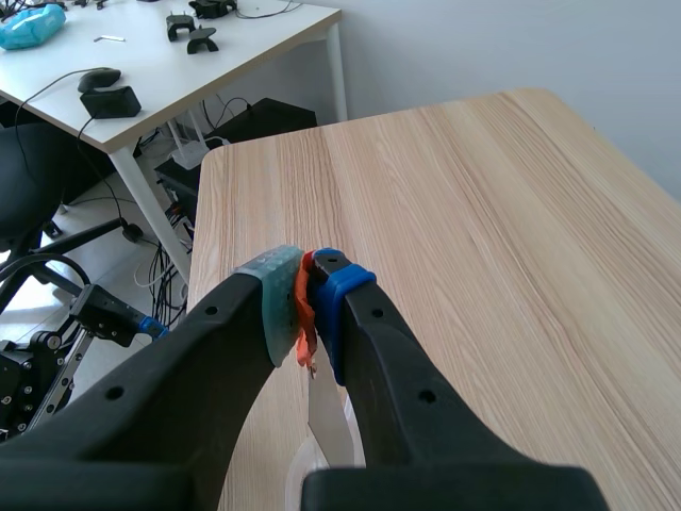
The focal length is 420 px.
Prompt: How far away does pixel <594, 209> sit from the point where this was shot?
Response: approx. 20.1 inches

Prompt: How far away does pixel <312, 143> sit from the point where this was shot?
Response: approx. 26.4 inches

Prompt: How far away does pixel <71, 49> sit from the point where this was shot?
Response: approx. 44.2 inches

Prompt: How far away does pixel <325, 129> sit from the point where this was shot?
Response: approx. 27.3 inches

Prompt: How far away does pixel <122, 244> sit from the point where this was shot?
Response: approx. 65.0 inches

